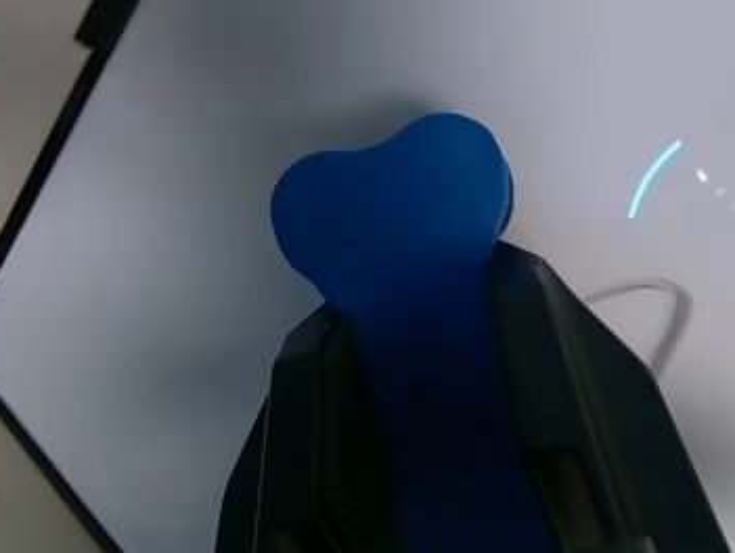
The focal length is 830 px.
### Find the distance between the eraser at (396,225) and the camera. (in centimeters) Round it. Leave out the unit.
12

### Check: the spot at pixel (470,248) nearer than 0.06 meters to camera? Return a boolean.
False

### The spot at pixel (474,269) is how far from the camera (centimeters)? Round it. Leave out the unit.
12

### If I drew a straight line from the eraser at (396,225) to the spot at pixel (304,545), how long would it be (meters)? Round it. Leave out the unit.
0.05

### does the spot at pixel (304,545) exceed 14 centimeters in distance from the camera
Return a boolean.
False

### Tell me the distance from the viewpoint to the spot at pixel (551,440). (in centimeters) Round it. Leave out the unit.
9

